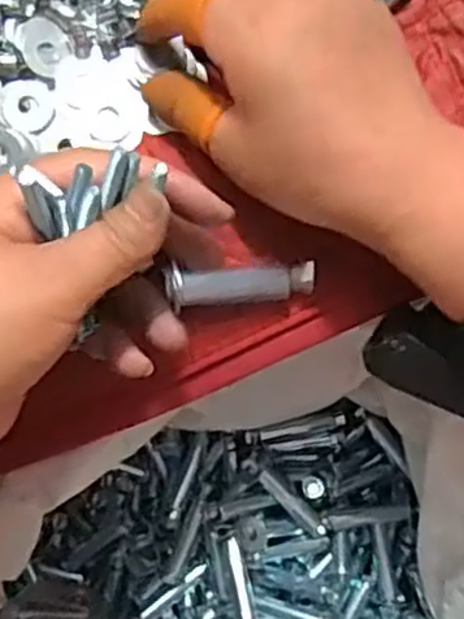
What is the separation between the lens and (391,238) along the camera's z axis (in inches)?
11.69

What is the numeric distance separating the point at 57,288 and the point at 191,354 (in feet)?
0.316

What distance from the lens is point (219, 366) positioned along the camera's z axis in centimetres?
35.5

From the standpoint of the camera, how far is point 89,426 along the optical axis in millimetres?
332

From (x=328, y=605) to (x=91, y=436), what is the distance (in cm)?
23.0

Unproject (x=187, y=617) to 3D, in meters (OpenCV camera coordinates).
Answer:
(-0.027, 0.191, 0.516)

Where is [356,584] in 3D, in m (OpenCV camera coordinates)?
(0.077, 0.169, 0.510)

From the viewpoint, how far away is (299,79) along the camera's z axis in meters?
0.286

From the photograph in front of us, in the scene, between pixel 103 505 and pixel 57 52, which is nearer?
pixel 57 52

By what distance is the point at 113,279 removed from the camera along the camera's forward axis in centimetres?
27.7

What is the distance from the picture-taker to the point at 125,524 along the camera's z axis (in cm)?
51.7

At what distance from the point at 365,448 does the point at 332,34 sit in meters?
0.303

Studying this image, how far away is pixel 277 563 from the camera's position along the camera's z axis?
1.664ft

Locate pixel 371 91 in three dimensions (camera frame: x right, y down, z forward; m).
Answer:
(0.050, -0.078, 0.293)

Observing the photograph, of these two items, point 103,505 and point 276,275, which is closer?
point 276,275

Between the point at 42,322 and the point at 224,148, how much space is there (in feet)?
0.334

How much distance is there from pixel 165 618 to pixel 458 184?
0.347 meters

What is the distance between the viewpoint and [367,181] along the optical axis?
0.290m

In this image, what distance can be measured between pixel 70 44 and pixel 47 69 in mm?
15

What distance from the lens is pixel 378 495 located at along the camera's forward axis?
0.524 m
